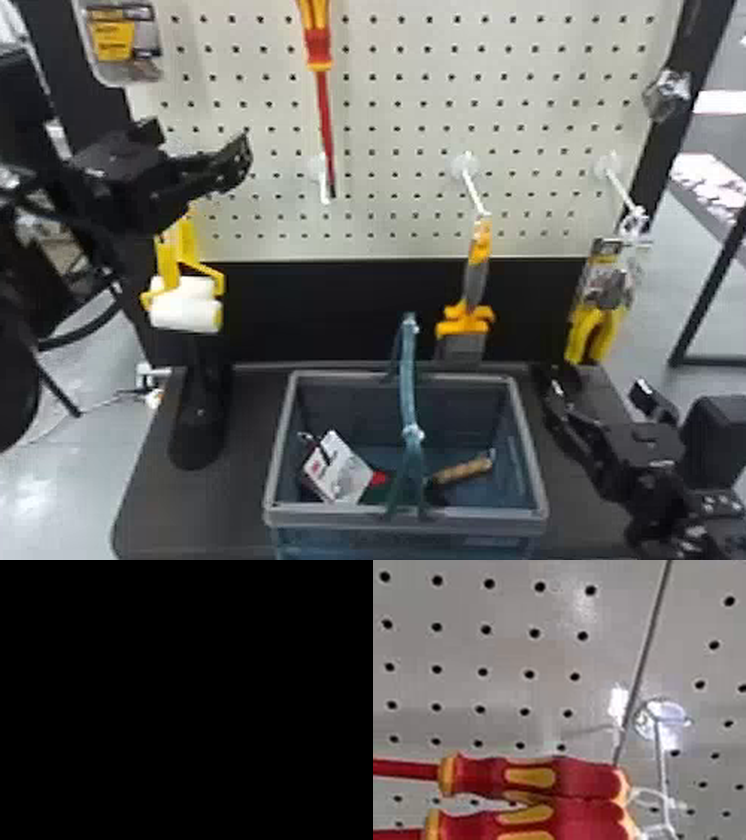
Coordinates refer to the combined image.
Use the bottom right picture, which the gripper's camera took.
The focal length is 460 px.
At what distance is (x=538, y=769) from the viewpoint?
0.806 feet

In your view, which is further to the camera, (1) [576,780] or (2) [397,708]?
(2) [397,708]

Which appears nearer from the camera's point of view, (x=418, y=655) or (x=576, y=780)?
(x=576, y=780)

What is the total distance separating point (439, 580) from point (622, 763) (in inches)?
7.22

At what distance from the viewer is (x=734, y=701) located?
319 millimetres

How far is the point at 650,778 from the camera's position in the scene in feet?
1.152

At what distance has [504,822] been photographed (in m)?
0.218

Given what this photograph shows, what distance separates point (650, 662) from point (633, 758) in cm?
8.0

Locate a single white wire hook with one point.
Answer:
(660,769)

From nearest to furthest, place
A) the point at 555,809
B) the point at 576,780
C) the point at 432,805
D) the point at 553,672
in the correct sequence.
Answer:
1. the point at 555,809
2. the point at 576,780
3. the point at 553,672
4. the point at 432,805

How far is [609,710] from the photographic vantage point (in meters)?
0.311

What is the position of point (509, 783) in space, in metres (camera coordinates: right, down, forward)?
(-0.027, 0.044, 0.243)

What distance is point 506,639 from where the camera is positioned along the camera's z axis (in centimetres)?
27.2

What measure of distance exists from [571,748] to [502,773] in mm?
92

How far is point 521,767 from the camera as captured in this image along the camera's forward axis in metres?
0.246

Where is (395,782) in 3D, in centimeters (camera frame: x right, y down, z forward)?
(-12.1, 6.1, 32.6)

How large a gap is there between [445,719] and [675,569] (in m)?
0.169

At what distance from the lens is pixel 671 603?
0.273 meters
